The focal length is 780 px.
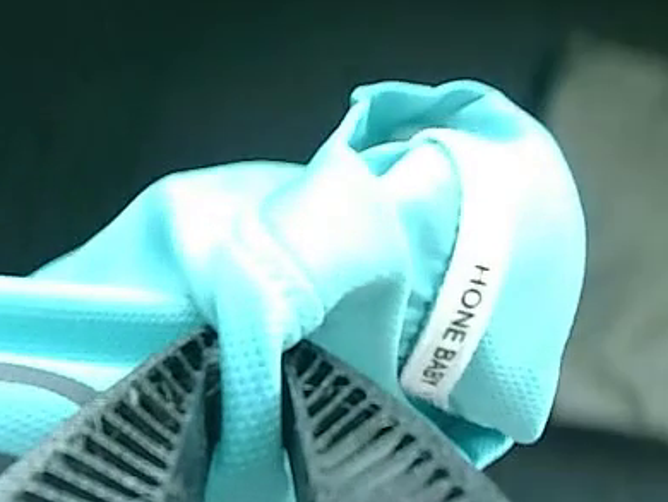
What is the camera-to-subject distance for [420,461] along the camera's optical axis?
0.098 metres

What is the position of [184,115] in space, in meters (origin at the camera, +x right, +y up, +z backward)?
(-0.071, 0.064, -0.364)

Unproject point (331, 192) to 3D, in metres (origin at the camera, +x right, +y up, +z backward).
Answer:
(0.000, 0.010, -0.134)

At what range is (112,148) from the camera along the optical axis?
14.16 inches

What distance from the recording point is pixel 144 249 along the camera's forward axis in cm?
14.0

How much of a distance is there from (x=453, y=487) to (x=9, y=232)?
306mm

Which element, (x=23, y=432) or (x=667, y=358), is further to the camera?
(x=667, y=358)

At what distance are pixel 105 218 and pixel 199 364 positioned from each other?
0.811 feet

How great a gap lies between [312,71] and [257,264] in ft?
0.855

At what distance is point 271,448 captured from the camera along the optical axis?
125 mm

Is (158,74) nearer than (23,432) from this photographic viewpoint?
No

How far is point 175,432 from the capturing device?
4.16 inches

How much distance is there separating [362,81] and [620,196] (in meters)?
0.128

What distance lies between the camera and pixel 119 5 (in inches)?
14.80

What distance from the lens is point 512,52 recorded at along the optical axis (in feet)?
1.234

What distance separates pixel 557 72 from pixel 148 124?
195 mm

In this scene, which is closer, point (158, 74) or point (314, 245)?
point (314, 245)

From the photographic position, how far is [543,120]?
0.366m

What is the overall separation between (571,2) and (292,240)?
306mm

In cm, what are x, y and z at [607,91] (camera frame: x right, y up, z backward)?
(12.7, 7.4, -37.1)

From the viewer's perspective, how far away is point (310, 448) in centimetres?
10.2
